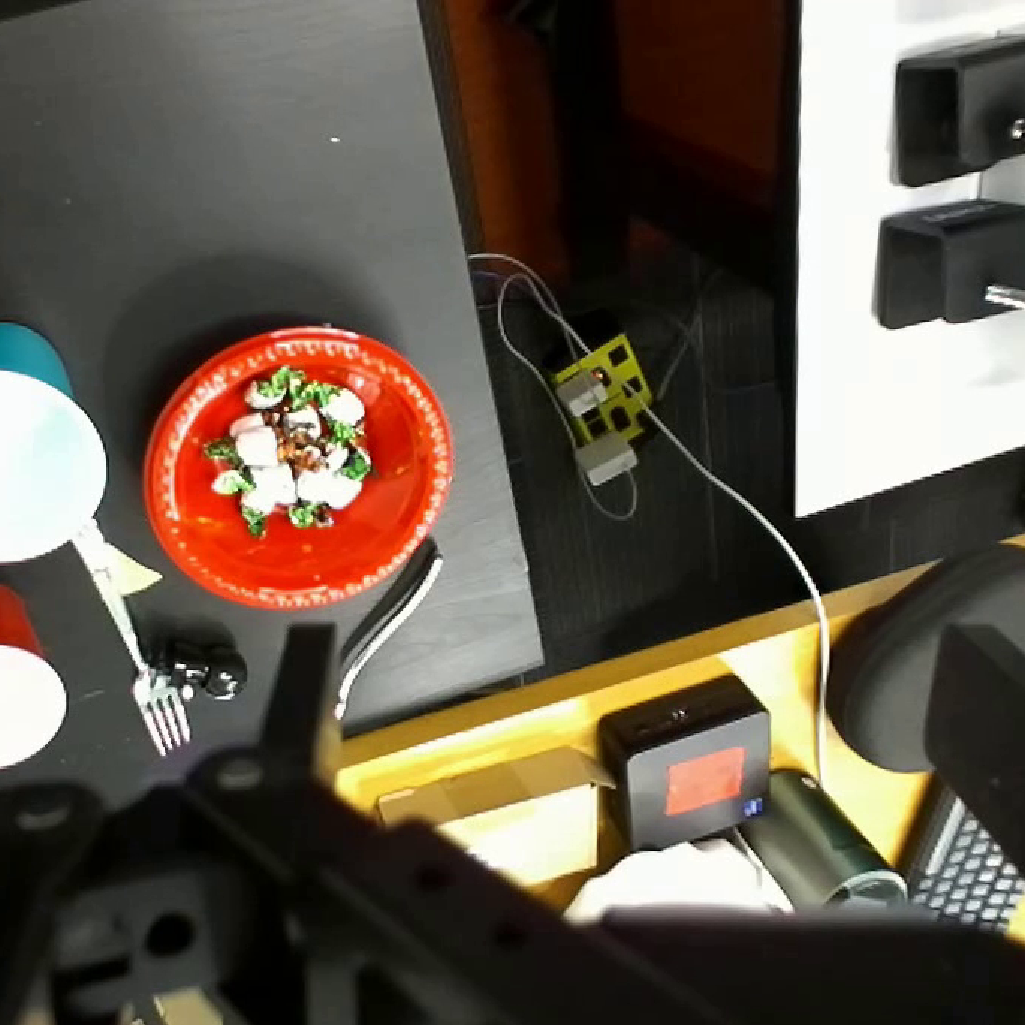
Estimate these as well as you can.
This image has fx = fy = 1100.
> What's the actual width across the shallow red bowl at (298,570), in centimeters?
18.0
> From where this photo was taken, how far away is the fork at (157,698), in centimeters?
75.1
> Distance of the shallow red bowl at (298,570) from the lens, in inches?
27.1
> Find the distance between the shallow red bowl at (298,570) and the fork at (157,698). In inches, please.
5.9
